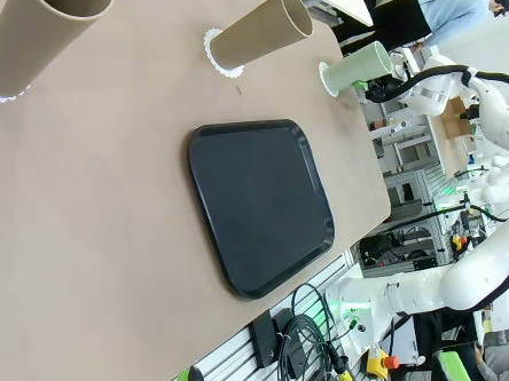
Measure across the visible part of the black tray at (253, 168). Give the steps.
Actual size: about 26.6 cm
Edges: (238, 124), (288, 277)
Size in pixels = sqrt((288 - 238)^2 + (277 - 124)^2) = 161 px
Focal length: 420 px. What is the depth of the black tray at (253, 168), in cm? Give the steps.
Depth = focal length * actual size / size in pixels = 420 * 26.6 / 161 = 69.4 cm
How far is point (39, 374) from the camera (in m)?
0.331
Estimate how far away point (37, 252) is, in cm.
35.5
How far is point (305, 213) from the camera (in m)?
0.774
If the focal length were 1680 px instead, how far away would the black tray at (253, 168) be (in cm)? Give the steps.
Depth = focal length * actual size / size in pixels = 1680 * 26.6 / 161 = 277.6 cm
